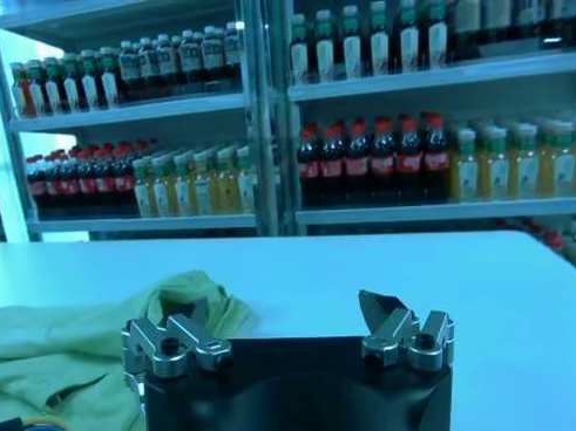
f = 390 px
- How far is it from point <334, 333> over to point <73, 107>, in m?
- 1.258 m
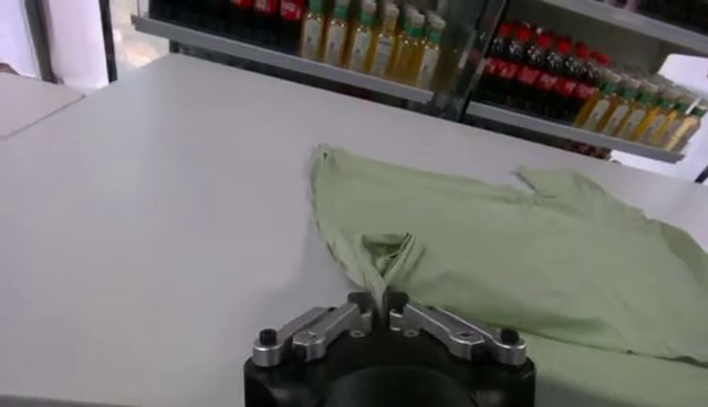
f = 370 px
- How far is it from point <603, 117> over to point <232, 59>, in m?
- 1.273 m
